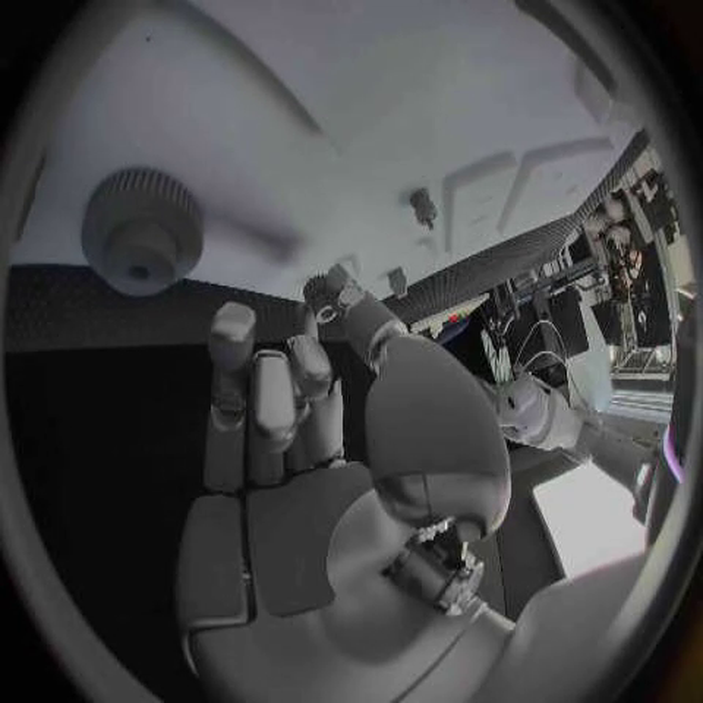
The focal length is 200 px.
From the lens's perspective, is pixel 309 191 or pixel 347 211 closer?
pixel 309 191

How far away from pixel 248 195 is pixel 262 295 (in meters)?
0.106

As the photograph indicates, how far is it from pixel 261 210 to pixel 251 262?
4.3 cm

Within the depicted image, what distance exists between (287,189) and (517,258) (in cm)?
44.0

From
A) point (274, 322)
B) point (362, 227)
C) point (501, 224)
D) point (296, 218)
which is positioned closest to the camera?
point (296, 218)

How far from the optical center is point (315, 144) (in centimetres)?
6.4

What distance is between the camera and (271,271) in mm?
140

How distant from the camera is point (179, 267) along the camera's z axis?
0.071 meters

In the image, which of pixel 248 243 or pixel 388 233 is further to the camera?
pixel 388 233

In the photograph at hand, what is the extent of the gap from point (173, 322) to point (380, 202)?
196 millimetres

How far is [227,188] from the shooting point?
2.59 inches

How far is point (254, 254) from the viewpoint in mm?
115

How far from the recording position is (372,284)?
23.5 cm

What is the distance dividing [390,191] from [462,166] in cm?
4.8

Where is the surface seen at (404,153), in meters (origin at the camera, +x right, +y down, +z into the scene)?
(0.029, -0.079, 0.077)

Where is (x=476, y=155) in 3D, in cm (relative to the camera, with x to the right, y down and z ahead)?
(7.7, -9.2, 7.9)

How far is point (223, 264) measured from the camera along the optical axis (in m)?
0.110

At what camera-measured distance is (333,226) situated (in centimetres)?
11.8

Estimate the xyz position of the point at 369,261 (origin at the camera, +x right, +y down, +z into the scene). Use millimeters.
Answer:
(22, -68, 179)

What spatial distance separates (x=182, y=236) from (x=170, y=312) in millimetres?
107

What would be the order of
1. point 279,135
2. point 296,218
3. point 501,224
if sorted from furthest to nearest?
point 501,224, point 296,218, point 279,135

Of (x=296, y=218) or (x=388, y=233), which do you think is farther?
(x=388, y=233)

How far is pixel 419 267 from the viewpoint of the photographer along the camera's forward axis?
226 millimetres
